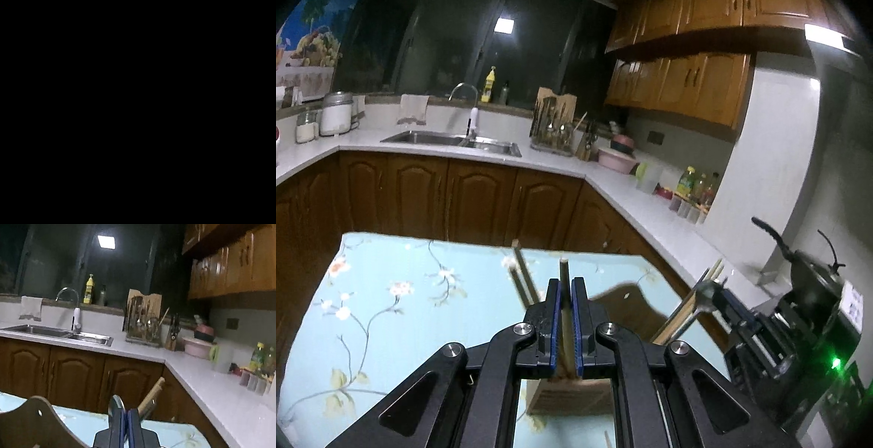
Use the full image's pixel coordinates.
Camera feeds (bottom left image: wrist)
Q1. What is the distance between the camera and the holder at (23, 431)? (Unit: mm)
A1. Seen from the camera, the holder at (23, 431) lies at a depth of 160 mm.

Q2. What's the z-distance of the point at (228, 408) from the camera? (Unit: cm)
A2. The z-distance from the camera to the point at (228, 408) is 56.2 cm.

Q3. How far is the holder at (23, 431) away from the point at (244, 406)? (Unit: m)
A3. The actual distance between the holder at (23, 431) and the point at (244, 406) is close to 0.685 m.

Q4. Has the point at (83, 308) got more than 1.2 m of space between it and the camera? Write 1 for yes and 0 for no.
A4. 1

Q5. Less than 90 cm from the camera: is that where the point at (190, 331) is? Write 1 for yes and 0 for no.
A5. 0

